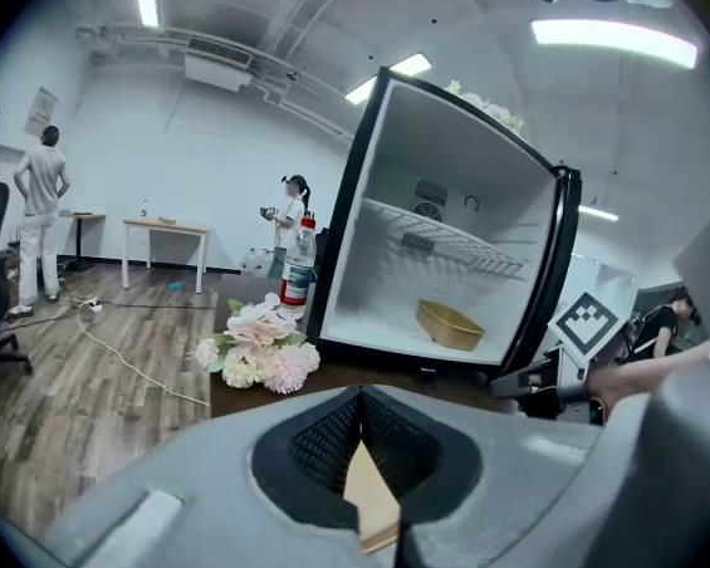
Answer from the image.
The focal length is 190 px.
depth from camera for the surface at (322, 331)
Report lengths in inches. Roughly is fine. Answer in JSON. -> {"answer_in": 11}
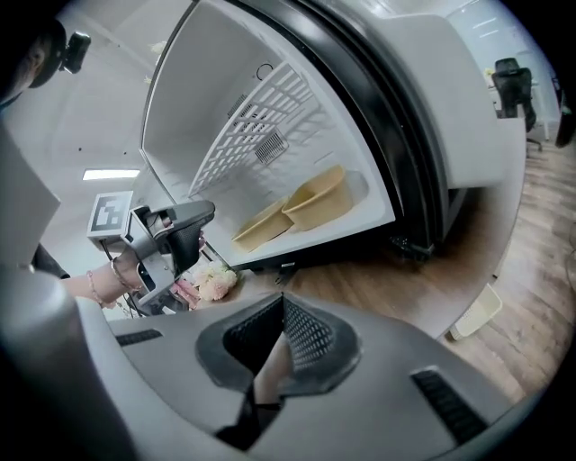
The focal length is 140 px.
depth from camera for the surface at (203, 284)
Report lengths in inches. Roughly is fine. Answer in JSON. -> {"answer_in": 13}
